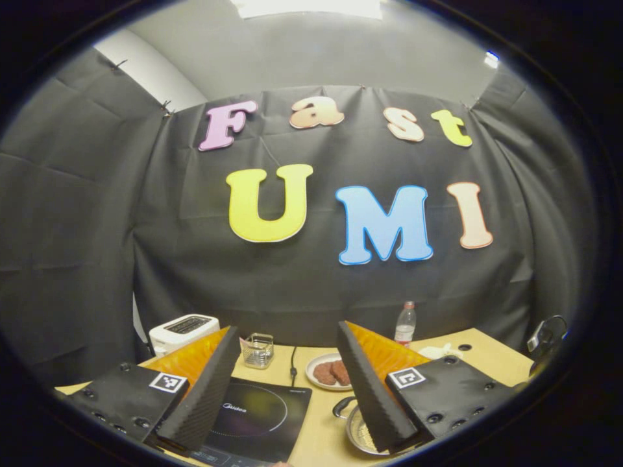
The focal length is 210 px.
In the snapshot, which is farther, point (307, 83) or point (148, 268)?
point (307, 83)

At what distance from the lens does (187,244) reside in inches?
28.32

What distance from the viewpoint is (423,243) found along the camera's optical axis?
68.7cm

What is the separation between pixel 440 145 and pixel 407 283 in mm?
719

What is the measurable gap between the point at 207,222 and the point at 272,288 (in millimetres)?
383

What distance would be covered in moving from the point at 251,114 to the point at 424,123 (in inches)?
35.14

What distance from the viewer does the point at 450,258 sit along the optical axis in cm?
65.0

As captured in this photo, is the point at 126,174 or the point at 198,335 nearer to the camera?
the point at 198,335

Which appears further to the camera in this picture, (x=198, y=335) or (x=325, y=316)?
(x=325, y=316)

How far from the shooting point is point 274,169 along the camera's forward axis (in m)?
0.78

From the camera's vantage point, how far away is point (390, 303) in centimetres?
66.7

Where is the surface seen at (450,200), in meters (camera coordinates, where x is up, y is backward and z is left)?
(0.150, -0.698, -0.576)

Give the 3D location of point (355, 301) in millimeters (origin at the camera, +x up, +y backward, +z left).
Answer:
(-267, -684, -160)

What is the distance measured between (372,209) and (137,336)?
1.25m

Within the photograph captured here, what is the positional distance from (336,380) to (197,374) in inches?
21.45

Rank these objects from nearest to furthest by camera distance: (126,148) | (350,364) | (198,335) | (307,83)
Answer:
(350,364) → (198,335) → (126,148) → (307,83)

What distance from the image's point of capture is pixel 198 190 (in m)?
0.77

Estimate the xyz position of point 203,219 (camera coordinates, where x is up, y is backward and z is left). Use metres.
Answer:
(0.065, -0.734, 0.423)

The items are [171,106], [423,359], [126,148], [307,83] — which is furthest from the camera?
[307,83]

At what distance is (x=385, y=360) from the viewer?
0.288 ft

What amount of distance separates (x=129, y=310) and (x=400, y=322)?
3.565 feet

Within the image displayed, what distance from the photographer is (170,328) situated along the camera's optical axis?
419mm

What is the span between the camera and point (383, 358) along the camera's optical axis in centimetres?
9.1
